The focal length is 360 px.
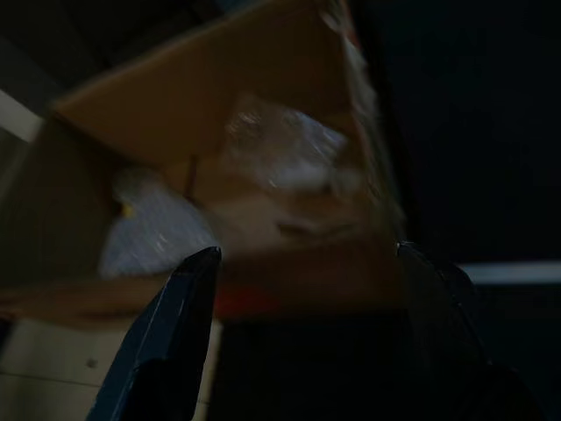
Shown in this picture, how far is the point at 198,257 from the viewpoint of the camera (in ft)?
0.325

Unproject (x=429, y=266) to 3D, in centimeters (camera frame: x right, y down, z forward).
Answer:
(3.8, 1.5, 9.0)

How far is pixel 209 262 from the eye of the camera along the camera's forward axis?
0.099m

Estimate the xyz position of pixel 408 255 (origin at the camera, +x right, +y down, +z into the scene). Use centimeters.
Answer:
(3.7, 1.4, 10.3)

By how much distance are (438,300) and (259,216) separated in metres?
0.236

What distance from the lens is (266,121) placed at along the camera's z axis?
1.118 ft

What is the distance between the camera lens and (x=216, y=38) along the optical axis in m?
0.339

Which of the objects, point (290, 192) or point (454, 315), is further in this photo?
point (290, 192)

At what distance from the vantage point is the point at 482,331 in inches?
2.74

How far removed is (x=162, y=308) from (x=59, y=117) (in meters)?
0.446

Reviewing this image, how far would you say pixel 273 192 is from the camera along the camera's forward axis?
31.3 centimetres

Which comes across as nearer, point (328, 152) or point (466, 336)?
point (466, 336)

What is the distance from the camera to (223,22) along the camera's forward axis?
33.2 centimetres

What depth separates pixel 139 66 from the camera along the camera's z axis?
374 mm

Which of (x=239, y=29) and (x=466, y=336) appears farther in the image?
(x=239, y=29)

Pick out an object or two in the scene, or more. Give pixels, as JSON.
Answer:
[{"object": "box", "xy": [174, 114]}]

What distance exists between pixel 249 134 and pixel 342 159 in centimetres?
9.7
